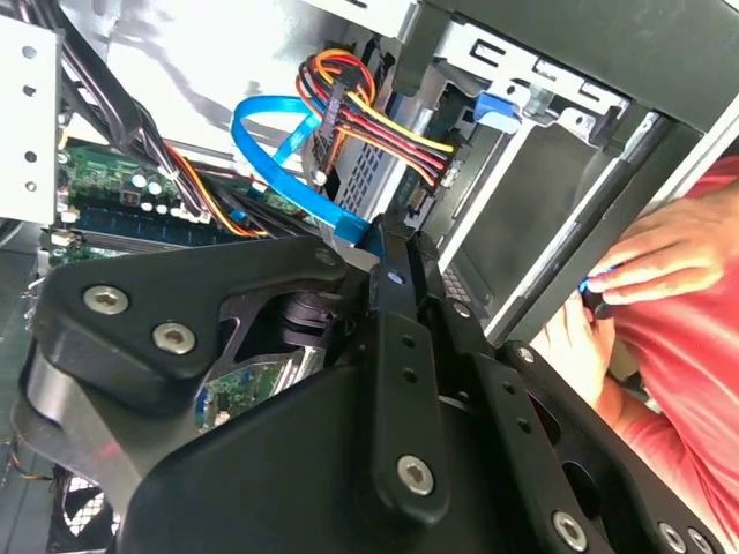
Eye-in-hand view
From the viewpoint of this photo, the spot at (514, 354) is 117 millimeters away.
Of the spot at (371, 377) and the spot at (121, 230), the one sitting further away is the spot at (121, 230).
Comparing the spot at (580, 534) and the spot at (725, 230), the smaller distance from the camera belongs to the spot at (580, 534).
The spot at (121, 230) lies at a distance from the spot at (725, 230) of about 523 millimeters.
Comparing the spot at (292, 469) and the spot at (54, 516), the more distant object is the spot at (54, 516).
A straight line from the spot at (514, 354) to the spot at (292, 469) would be 72 millimeters long.
